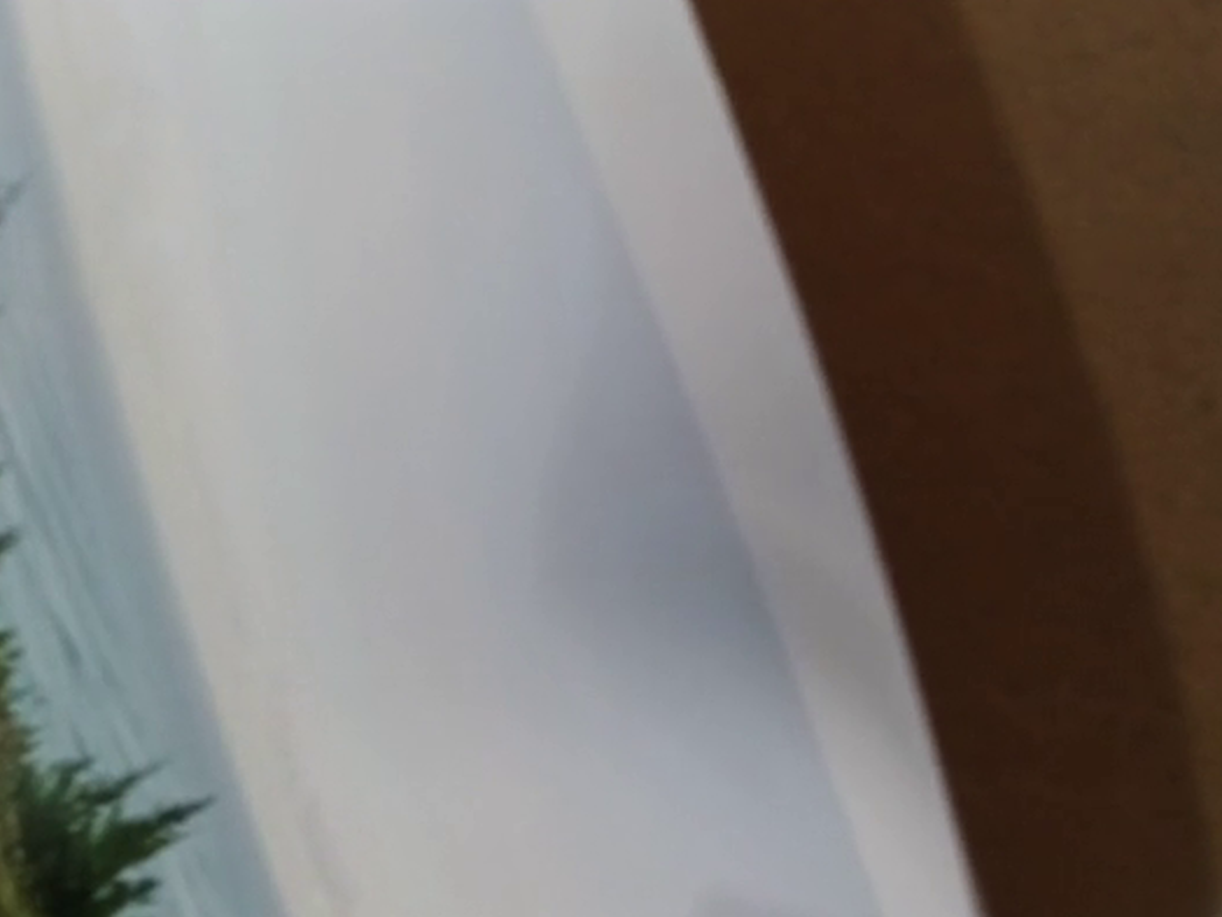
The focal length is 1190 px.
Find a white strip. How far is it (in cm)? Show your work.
Location: (619, 29)
Opposite edges: (745, 532), (856, 490)
Apparent size = sqrt((856 - 745)^2 + (532 - 490)^2) = 119 px
Physical size: about 1.4 cm
Depth = focal length * physical size / apparent size = 1190 * 1.4 / 119 = 14.0 cm
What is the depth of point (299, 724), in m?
0.17
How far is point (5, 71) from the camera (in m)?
0.18
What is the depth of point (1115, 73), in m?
0.11
